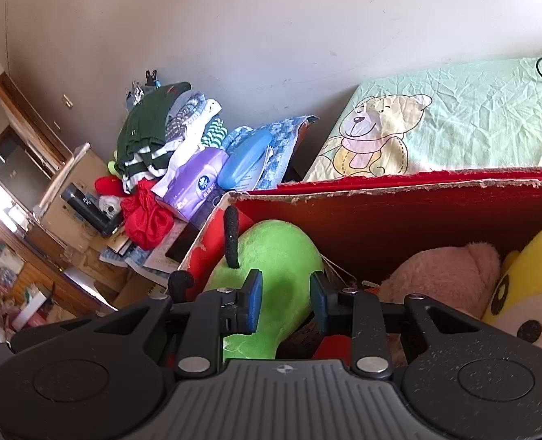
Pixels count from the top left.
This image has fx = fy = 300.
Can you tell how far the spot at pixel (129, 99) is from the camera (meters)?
around 0.932 meters
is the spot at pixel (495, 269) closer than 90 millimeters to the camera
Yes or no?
no
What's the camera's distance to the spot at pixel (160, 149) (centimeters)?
around 61.7 centimeters
